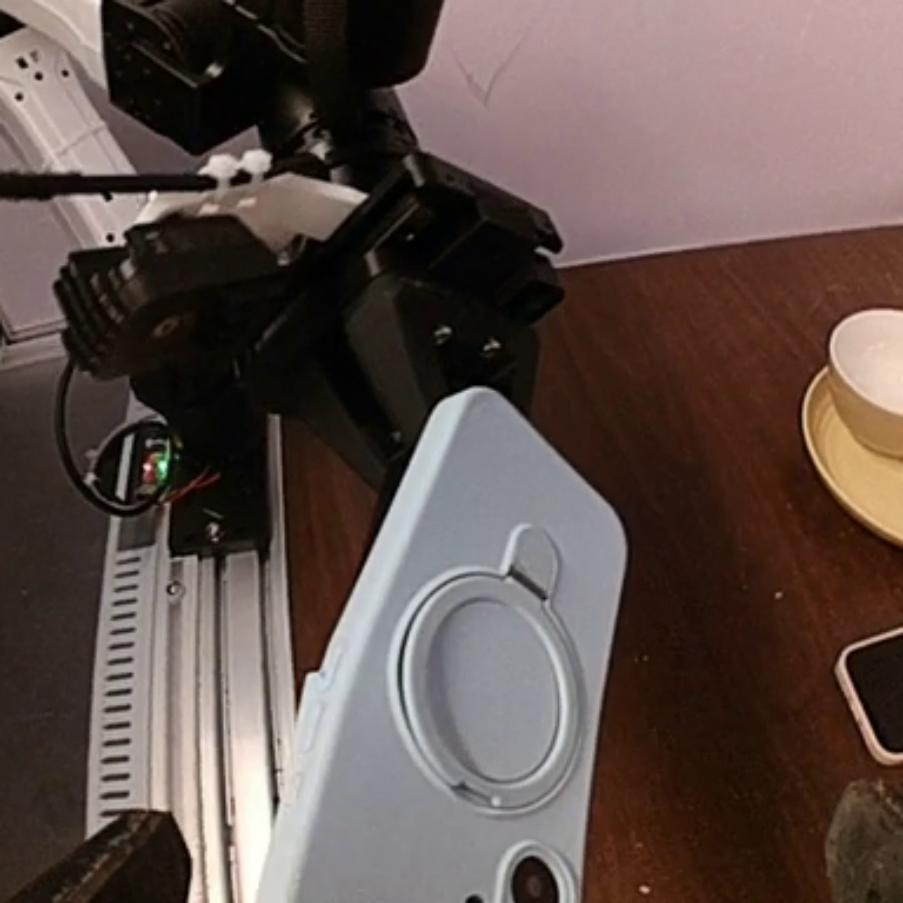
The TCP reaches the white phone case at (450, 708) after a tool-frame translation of 12 millimetres left, 37 millimetres down and 65 millimetres forward.
